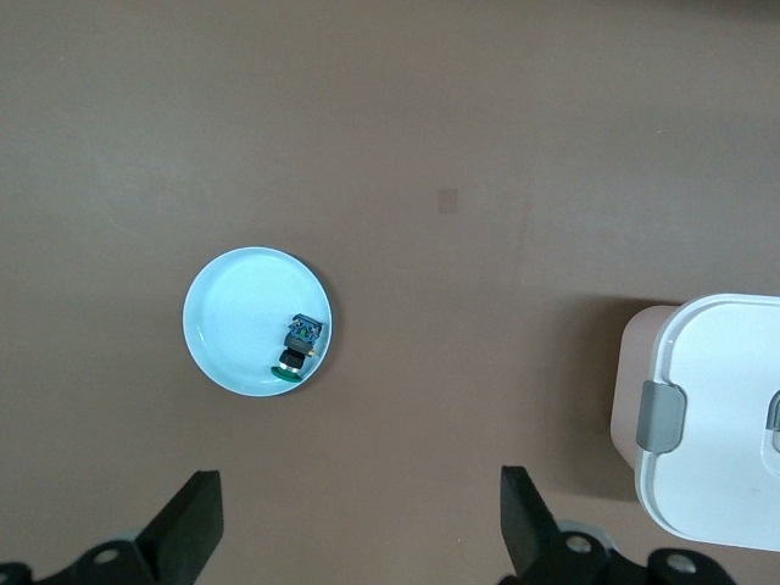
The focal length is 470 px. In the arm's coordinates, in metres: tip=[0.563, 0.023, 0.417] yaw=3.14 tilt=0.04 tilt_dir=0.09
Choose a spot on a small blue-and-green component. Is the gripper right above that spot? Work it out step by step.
Small blue-and-green component: pixel (300, 344)
Where the gripper would land: (401, 315)
Offset right in the image ≈ -0.121 m
Offset up in the image ≈ -0.028 m
Image right, in the arm's axes = (cos(yaw), sin(yaw)) = (cos(3.14), sin(3.14)) = (-1.000, 0.002)
Image up, in the arm's axes = (-sin(yaw), cos(yaw)) = (-0.002, -1.000)
Move = offset right * image right + offset up * image up = -0.121 * (-1.000, 0.002) + (-0.028) * (-0.002, -1.000) = (0.121, 0.028) m
Goal = tip + move = (0.563, 0.023) + (0.121, 0.028) = (0.684, 0.051) m
Length of the move = sqrt(0.121^2 + 0.028^2) = 0.124 m
Lined up (within 0.02 m)? 0.124 >= 0.02, so no
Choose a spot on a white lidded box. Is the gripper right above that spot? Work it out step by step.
White lidded box: pixel (718, 427)
Where the gripper would land: (401, 315)
Offset right in the image ≈ 0.298 m
Offset up in the image ≈ -0.091 m
Image right, in the arm's axes = (cos(yaw), sin(yaw)) = (cos(3.14), sin(3.14)) = (-1.000, 0.002)
Image up, in the arm's axes = (-sin(yaw), cos(yaw)) = (-0.002, -1.000)
Move = offset right * image right + offset up * image up = 0.298 * (-1.000, 0.002) + (-0.091) * (-0.002, -1.000) = (-0.298, 0.092) m
Goal = tip + move = (0.563, 0.023) + (-0.298, 0.092) = (0.265, 0.115) m
Length of the move = sqrt((-0.298)^2 + 0.092^2) = 0.312 m
Lined up (within 0.02 m)? 0.312 >= 0.02, so no
